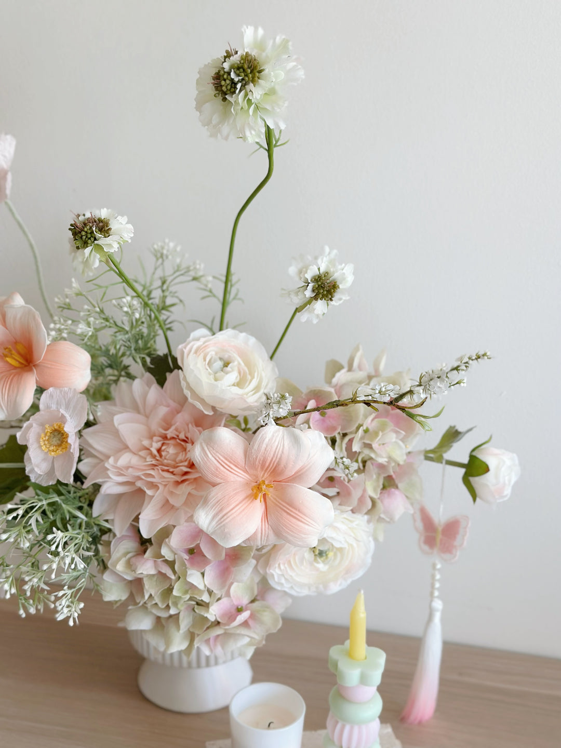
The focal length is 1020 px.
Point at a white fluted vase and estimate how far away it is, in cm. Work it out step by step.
Pixel: (190, 678)
Opposite edges: (139, 670), (246, 685)
Size in the image = √((246 − 139)² + (685 − 670)²) = 108 px
Actual size ≈ 8.9 cm
Distance = focal length × actual size ÷ size in the image = 1020 × 8.9 ÷ 108 = 84.1 cm
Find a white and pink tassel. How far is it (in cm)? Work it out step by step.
Pixel: (426, 661)
Opposite edges: (417, 724), (438, 561)
Size in the image = √((438 − 417)² + (724 − 561)²) = 164 px
Actual size ≈ 13.6 cm
Distance = focal length × actual size ÷ size in the image = 1020 × 13.6 ÷ 164 = 84.6 cm
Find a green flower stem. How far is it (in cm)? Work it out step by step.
Pixel: (237, 220)
Opposite edges: (219, 328), (271, 130)
Size in the image = √((271 − 219)² + (328 − 130)²) = 205 px
Actual size ≈ 14.1 cm
Distance = focal length × actual size ÷ size in the image = 1020 × 14.1 ÷ 205 = 70.2 cm
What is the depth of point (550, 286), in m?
0.850
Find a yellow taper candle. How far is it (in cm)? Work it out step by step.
Pixel: (358, 630)
Opposite edges: (357, 659), (360, 590)
Size in the image = √((360 − 357)² + (659 − 590)²) = 69 px
Actual size ≈ 5.1 cm
Distance = focal length × actual size ÷ size in the image = 1020 × 5.1 ÷ 69 = 75.4 cm
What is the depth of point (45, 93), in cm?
90.0
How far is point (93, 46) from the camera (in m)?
0.881
